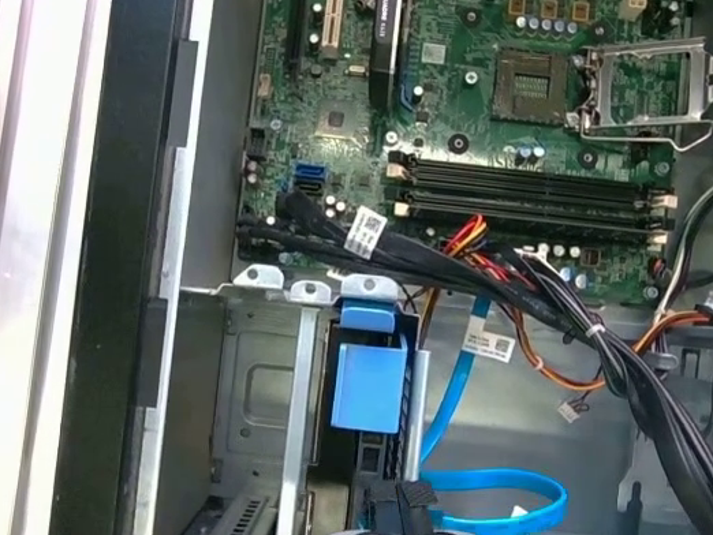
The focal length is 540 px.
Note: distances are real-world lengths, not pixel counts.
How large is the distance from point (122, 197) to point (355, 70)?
19.7 cm

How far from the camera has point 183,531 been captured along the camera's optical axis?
25.1cm

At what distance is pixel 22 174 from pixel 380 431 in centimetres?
29.2

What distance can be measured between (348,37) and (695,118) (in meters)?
0.194

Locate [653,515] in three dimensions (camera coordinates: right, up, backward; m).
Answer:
(0.147, -0.122, -0.257)

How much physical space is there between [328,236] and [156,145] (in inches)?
4.37

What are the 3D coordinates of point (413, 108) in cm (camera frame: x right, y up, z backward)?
(3.2, 9.0, -31.4)

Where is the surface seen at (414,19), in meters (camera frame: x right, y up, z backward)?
(0.034, 0.143, -0.321)

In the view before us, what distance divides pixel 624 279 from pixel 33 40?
1.261ft

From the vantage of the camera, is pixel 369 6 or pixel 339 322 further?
pixel 369 6

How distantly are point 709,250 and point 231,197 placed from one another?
0.277 meters

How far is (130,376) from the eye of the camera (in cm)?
15.0

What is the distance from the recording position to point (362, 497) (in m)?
0.166

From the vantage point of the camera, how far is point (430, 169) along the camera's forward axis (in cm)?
30.4

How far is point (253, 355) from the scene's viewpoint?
1.046 feet

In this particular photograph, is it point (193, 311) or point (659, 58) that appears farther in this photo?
point (659, 58)

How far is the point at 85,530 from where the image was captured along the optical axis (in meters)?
0.147

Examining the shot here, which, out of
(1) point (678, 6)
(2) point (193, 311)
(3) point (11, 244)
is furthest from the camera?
(3) point (11, 244)

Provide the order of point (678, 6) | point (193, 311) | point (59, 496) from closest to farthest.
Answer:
1. point (59, 496)
2. point (193, 311)
3. point (678, 6)

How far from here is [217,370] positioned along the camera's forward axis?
0.311 metres

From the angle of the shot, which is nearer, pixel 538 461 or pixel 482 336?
pixel 482 336

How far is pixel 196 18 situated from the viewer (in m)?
0.164

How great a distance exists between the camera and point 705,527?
0.191 metres
